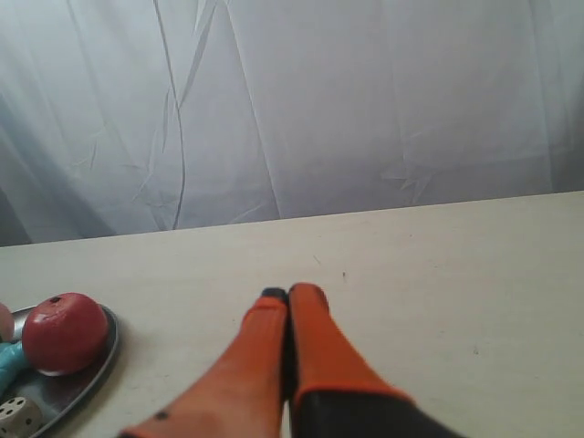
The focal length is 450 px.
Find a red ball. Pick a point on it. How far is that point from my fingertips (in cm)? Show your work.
Where the fingertips would meet: at (288, 319), depth ~ 12.0 cm
Red ball: at (66, 328), depth ~ 45.1 cm
Ahead = object depth - fingertip depth = 45.1 - 12.0 = 33.1 cm
Right of the fingertips ~ -22.3 cm
Down from the fingertips ~ 9.5 cm
Distance = sqrt(ahead**2 + right**2 + down**2) = sqrt(33.1**2 + (-22.3)**2 + 9.5**2) = 41.0 cm
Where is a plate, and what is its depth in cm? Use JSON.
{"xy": [56, 394], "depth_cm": 44.4}
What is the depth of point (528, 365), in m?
0.367
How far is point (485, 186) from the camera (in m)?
0.769
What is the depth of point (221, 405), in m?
0.066
